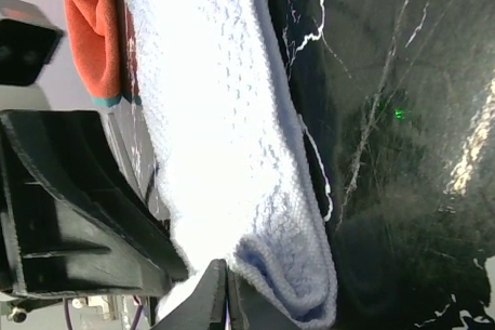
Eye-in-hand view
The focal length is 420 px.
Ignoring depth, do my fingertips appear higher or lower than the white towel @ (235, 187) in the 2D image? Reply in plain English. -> In the 2D image, the fingertips appear lower than the white towel @ (235, 187).
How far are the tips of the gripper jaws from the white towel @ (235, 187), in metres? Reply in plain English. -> 0.03m in a straight line.
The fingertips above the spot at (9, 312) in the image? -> Yes.
